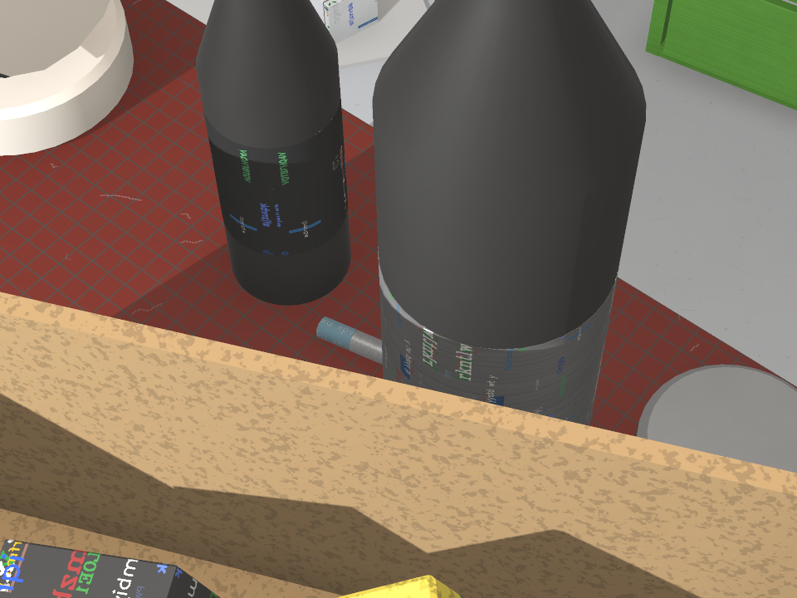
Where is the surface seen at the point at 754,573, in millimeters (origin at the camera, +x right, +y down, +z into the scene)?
(123, 95, 499)

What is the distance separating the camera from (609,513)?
19.42 inches

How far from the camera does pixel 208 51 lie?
0.591 m

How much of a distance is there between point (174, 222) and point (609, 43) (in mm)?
346

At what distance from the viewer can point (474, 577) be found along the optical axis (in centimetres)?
56.4

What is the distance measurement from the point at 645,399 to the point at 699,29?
3.453ft

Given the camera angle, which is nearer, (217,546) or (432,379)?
(432,379)

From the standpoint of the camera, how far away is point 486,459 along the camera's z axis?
1.596 feet

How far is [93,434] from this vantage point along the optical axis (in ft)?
1.816

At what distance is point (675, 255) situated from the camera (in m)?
1.546

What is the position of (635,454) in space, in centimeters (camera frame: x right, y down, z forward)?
(7.6, 5.0, 46.1)

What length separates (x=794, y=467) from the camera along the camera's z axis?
610mm

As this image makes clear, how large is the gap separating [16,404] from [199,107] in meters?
0.275

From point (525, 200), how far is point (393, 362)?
0.433 feet

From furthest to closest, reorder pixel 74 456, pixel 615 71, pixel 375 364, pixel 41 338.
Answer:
pixel 375 364, pixel 74 456, pixel 41 338, pixel 615 71

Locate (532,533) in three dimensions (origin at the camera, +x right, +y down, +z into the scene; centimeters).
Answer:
(4.8, 8.4, 52.1)

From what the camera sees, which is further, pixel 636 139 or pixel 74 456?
pixel 74 456

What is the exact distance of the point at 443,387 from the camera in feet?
1.747

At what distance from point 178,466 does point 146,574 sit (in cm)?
6.3

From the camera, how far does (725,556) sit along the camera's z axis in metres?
0.495

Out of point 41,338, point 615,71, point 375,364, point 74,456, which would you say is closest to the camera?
point 615,71

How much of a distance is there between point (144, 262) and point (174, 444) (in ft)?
0.651
